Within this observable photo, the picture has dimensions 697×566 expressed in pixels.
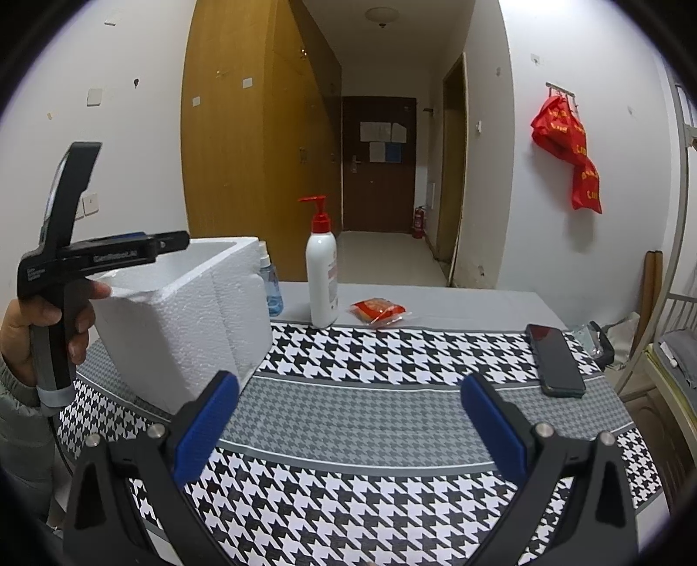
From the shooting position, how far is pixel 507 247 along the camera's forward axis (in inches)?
46.34

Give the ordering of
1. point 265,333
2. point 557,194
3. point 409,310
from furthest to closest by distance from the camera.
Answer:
point 557,194 > point 409,310 > point 265,333

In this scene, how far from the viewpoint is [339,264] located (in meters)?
2.738

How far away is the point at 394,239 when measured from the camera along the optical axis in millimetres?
3598

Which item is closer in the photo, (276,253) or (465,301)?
(465,301)

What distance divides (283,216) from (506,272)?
1.385 metres

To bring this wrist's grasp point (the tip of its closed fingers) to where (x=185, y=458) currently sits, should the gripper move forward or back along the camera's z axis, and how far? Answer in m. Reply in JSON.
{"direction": "back", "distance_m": 0.070}

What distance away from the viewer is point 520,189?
1.031m

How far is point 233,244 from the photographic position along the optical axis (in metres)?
0.307

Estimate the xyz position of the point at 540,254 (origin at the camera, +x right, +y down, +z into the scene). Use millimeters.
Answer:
(1026, -226, 1150)

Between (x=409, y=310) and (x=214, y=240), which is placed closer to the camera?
(x=214, y=240)

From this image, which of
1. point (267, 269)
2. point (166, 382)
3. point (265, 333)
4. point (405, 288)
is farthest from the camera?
point (405, 288)

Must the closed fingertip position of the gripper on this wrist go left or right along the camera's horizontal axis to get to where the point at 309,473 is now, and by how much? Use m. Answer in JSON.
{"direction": "left", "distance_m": 0.038}

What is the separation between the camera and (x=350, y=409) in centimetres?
28.0

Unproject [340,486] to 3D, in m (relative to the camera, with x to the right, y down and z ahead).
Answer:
(-0.008, 0.171, 0.194)

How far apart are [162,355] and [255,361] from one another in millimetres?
147

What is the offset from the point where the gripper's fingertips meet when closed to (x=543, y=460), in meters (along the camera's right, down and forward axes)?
(0.053, 0.009, -0.081)

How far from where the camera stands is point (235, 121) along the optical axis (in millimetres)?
1142

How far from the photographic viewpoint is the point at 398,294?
51.9cm

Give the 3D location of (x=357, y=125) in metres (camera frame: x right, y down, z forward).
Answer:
(0.116, -2.399, 3.205)

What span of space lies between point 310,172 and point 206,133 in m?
1.060

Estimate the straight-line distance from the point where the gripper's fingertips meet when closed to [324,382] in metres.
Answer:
0.202

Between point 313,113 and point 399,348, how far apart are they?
7.696ft

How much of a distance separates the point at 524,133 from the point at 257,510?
59.97 inches

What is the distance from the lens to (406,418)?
26.4 cm

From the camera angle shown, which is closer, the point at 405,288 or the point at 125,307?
the point at 125,307

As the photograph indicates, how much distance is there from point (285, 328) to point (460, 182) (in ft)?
8.609
